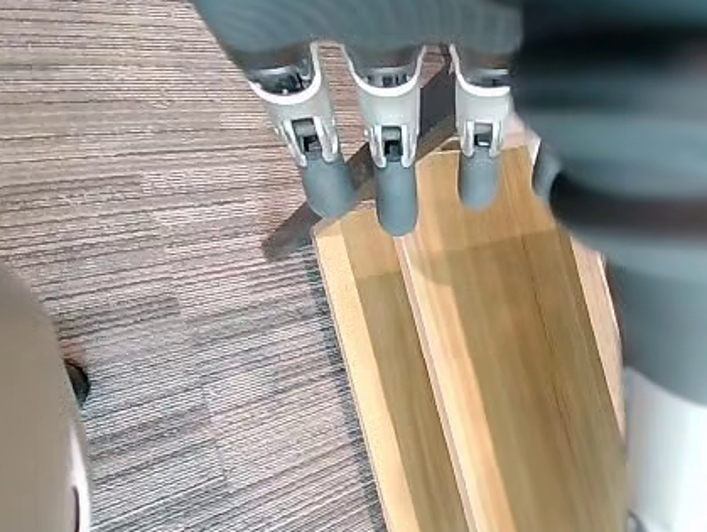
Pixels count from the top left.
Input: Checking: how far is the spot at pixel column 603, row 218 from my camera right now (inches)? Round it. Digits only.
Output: 2
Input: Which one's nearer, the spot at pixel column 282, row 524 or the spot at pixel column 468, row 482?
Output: spot at pixel column 468, row 482
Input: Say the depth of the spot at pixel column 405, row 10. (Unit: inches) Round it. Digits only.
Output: 3
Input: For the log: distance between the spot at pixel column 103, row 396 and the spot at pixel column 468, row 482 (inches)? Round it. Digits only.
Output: 14
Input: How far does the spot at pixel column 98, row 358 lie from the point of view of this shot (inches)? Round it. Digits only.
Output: 21
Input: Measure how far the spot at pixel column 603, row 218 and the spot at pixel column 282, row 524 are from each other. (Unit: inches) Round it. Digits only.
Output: 23
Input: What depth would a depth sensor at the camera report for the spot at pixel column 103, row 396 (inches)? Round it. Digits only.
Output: 21
